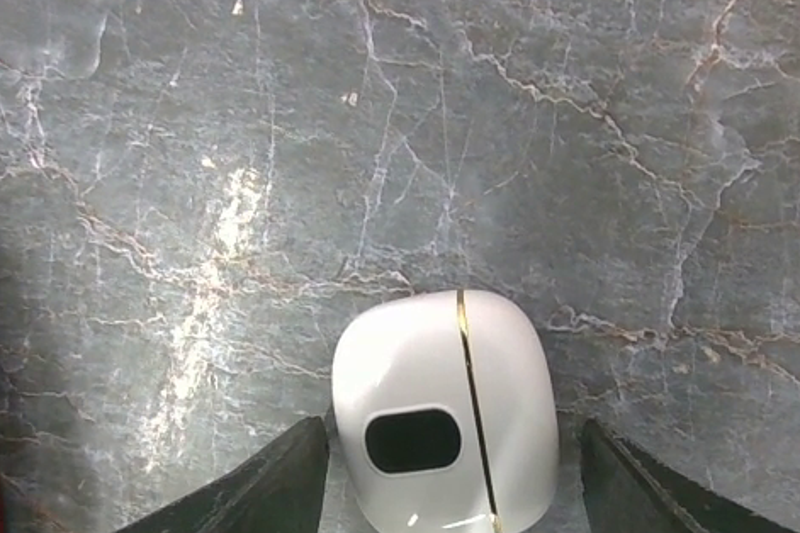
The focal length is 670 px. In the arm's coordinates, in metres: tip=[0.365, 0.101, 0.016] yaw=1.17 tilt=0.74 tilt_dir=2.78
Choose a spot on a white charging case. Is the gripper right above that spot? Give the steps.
White charging case: at (444, 408)
Spot straight below the gripper: (453, 438)
Offset right in the picture ≈ 0.000 m
Offset up in the picture ≈ 0.011 m
Picture right, in the arm's axes = (cos(yaw), sin(yaw)) = (cos(1.17), sin(1.17)) = (0.390, 0.921)
Picture up, in the arm's axes = (-sin(yaw), cos(yaw)) = (-0.921, 0.390)
Move = offset right × picture right + offset up × picture up = 0.000 × (0.390, 0.921) + 0.011 × (-0.921, 0.390) = (-0.010, 0.004) m
Target = tip + move = (0.365, 0.101) + (-0.010, 0.004) = (0.355, 0.105) m
Length of the move = √((-0.010)² + 0.004²) = 0.011 m
Lined up (within 0.02 m)? 0.011 < 0.02, so yes
